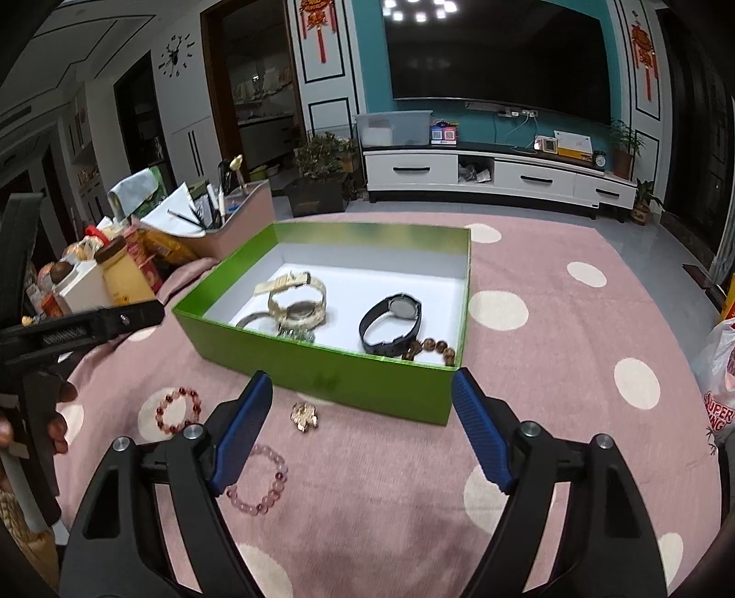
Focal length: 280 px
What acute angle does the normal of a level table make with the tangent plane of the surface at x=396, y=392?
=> ~0°
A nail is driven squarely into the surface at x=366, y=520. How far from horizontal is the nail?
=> ~90°
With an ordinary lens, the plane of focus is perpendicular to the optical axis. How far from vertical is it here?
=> ~38°
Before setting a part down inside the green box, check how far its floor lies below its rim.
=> ~7.0 centimeters
